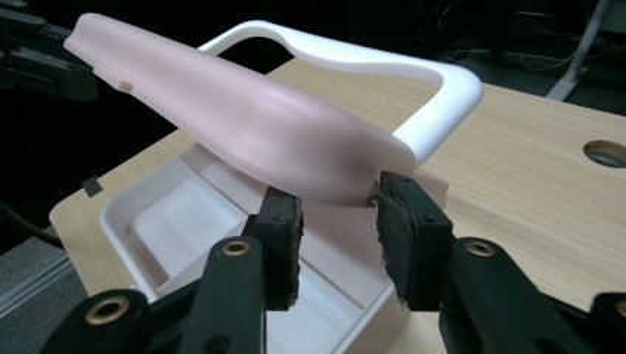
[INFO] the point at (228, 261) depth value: 6.5 cm
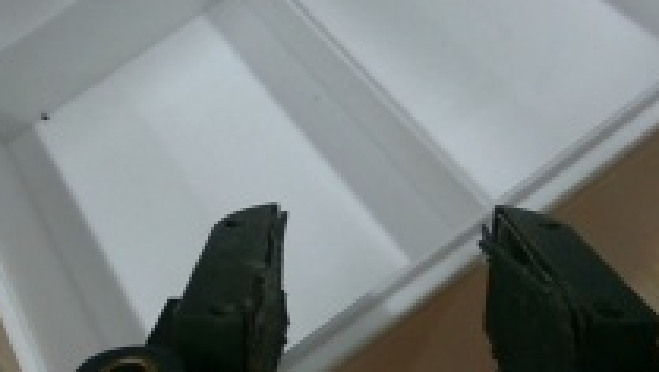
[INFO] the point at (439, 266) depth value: 10.9 cm
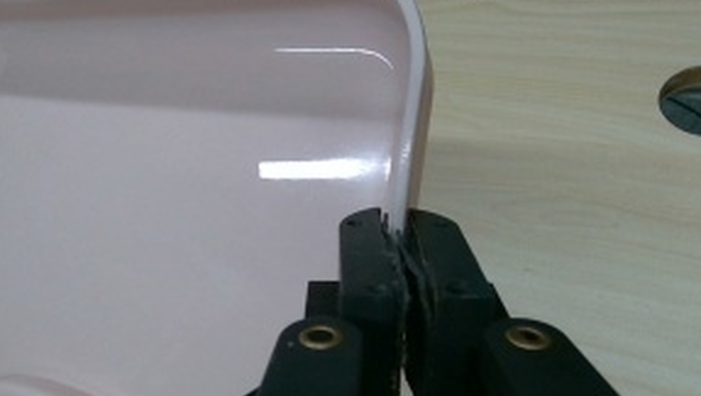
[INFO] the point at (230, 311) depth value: 16.6 cm
